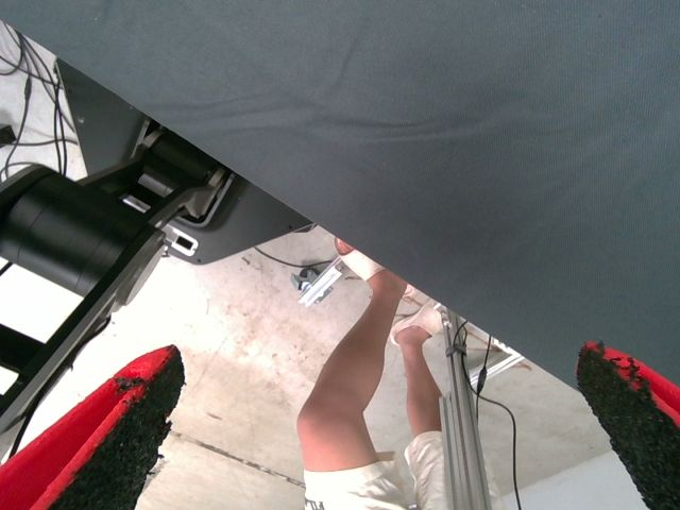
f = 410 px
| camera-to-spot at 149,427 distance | 8.1 cm |
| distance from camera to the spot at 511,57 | 21.1 cm |
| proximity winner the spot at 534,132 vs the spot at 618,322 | the spot at 534,132 |
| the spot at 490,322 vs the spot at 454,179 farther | the spot at 490,322 |
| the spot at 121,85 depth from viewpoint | 23.6 cm |
